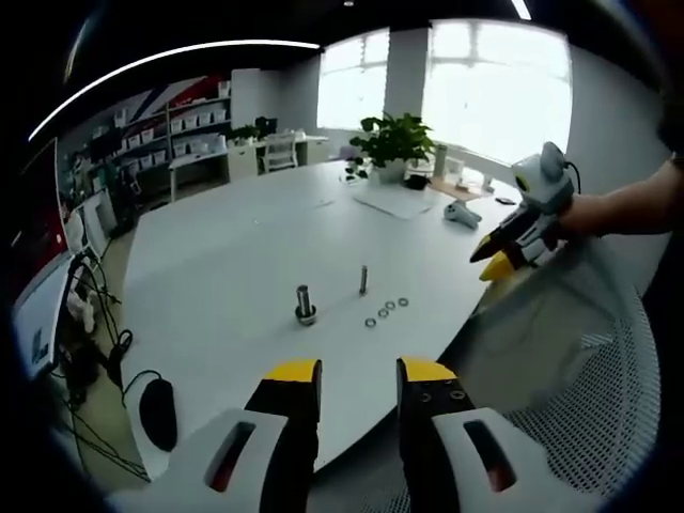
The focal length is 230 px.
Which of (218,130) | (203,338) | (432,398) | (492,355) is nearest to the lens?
(432,398)

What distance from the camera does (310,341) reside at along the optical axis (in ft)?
1.09

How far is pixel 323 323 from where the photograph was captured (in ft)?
1.19

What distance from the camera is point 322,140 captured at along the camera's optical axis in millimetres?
3310

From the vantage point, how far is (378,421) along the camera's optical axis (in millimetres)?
233

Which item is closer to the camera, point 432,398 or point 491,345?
point 432,398

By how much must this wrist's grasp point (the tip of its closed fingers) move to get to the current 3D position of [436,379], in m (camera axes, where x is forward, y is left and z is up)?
(-0.045, -0.036, 0.001)

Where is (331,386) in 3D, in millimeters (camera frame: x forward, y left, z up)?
(272, 32, -173)

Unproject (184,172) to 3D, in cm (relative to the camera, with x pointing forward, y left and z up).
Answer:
(366.4, 378.3, 190.8)

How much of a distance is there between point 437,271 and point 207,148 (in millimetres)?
3651

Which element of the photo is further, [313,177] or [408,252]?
[313,177]

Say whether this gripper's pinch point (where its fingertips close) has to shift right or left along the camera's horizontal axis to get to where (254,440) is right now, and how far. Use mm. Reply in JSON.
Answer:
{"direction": "left", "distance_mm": 26}

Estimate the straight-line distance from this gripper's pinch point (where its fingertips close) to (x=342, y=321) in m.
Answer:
0.25

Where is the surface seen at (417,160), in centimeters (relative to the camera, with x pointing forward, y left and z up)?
(106.7, -32.1, 50.9)

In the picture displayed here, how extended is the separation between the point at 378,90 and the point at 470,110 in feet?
5.76

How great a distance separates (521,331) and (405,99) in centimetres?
317.3

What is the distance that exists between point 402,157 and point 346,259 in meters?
0.69

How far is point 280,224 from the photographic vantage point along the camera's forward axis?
63.8 cm

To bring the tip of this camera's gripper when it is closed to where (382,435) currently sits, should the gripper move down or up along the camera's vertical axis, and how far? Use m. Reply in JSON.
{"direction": "down", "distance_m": 0.173}

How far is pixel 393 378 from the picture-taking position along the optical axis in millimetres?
285

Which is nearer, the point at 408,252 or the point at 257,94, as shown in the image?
the point at 408,252

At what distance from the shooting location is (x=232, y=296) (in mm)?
391

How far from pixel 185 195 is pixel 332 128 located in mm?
3163

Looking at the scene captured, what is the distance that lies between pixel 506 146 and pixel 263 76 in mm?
5836

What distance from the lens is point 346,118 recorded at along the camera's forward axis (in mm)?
3696

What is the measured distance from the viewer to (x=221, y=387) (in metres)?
0.24

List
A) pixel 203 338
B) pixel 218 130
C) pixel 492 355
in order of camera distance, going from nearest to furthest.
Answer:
pixel 492 355 < pixel 203 338 < pixel 218 130
